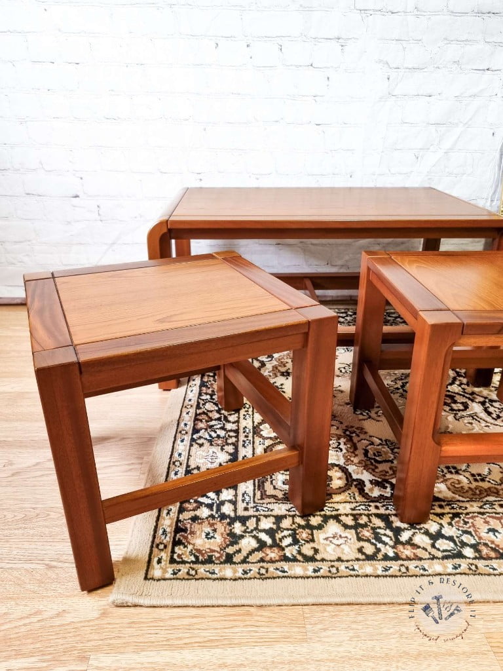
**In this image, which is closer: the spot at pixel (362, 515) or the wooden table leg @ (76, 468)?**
the wooden table leg @ (76, 468)

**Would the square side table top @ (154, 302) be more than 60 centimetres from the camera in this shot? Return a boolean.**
true

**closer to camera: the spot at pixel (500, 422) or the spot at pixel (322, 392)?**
the spot at pixel (322, 392)

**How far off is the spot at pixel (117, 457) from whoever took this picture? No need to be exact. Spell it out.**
one hundred thirty-six centimetres

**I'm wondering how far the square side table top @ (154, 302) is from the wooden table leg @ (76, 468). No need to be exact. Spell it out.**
twenty-nine centimetres

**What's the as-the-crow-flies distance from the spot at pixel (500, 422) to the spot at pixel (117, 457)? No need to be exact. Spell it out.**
eighty-one centimetres

